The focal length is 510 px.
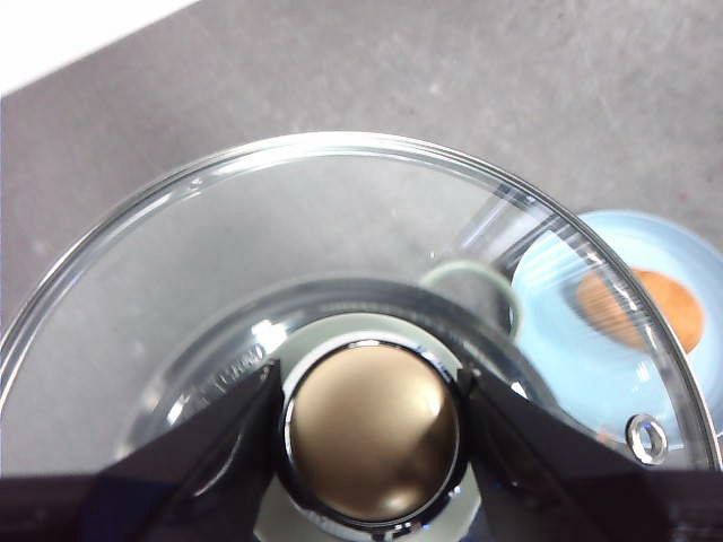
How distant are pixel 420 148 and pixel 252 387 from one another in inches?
4.61

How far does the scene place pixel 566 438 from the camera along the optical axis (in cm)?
8.9

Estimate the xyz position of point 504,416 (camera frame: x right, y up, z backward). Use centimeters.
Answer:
(2.6, -2.8, -10.1)

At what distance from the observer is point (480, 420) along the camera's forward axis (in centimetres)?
11.6

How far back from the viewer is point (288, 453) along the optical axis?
0.360ft

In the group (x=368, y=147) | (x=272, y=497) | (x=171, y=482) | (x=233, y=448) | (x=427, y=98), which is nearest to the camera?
(x=171, y=482)

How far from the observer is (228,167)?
0.182m

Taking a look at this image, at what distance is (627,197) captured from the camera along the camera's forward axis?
486 mm

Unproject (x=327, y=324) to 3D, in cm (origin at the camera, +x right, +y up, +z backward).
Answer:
(-1.2, -1.4, -13.8)

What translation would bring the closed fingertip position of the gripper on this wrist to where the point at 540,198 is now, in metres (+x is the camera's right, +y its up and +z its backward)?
(0.062, 0.053, -0.053)

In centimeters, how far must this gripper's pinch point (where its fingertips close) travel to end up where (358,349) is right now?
2.1

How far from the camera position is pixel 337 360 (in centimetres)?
11.4

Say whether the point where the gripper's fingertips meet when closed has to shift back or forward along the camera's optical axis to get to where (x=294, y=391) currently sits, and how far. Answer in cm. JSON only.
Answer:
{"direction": "back", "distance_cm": 2.0}

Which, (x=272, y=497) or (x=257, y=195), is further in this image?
(x=257, y=195)

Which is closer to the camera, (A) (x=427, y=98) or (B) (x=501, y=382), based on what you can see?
(B) (x=501, y=382)

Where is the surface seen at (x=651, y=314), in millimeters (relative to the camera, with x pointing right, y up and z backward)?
(95, -14, -173)

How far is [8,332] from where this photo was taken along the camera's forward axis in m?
0.157

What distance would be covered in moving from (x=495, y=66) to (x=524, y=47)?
44 millimetres

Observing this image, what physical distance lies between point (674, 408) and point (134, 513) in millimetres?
168

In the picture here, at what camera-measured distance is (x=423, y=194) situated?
52.3 centimetres

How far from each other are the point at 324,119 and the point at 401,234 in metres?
0.148

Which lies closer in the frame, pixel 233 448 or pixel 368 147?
pixel 233 448

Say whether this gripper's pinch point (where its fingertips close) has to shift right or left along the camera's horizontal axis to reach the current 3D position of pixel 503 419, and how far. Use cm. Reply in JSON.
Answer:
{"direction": "right", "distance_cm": 2.6}

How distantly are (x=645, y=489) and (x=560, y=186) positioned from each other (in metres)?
0.469

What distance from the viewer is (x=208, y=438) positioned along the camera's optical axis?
90mm

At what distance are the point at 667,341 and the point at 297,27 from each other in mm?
542

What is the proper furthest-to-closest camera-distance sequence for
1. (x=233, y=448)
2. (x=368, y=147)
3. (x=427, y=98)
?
1. (x=427, y=98)
2. (x=368, y=147)
3. (x=233, y=448)
